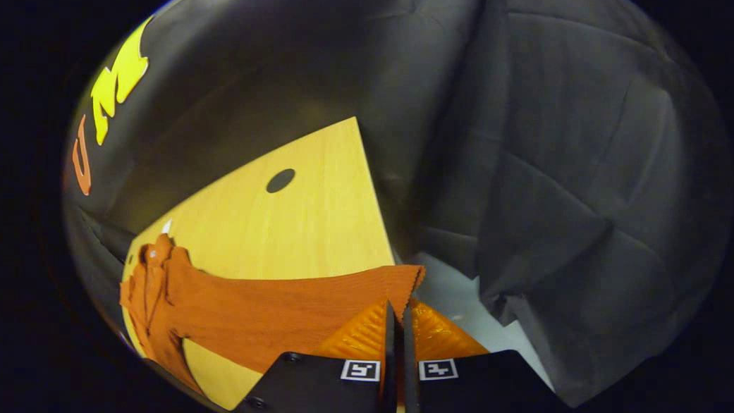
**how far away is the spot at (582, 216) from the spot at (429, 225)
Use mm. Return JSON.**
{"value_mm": 485}

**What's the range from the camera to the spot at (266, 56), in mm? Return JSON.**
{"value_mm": 273}

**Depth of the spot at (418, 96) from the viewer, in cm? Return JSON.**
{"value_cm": 37.8}

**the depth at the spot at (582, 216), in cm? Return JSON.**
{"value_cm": 27.4}

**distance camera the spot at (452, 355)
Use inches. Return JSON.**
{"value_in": 2.8}

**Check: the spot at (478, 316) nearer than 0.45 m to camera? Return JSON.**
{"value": false}

